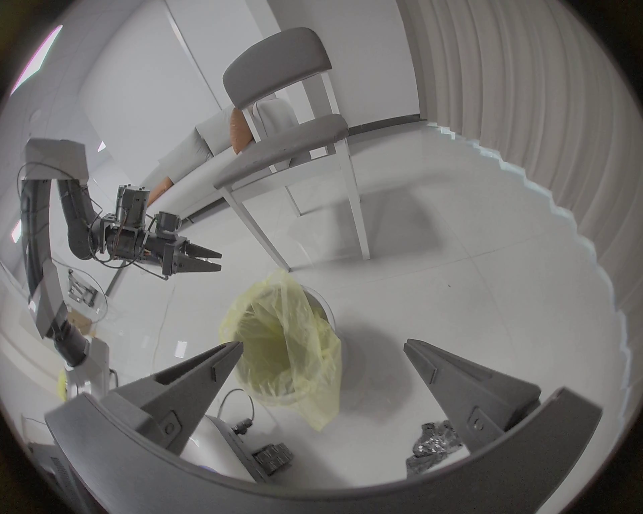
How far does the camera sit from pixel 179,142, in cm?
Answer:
roughly 145.9 centimeters
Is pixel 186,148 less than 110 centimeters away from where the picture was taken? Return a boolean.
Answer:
false
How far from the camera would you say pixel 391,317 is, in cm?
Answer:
roughly 47.0 centimeters
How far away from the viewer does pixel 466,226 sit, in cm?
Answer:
roughly 55.3 centimeters
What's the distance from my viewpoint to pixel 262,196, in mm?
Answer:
roughly 1337 millimeters
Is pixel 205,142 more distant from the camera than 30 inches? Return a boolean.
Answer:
true
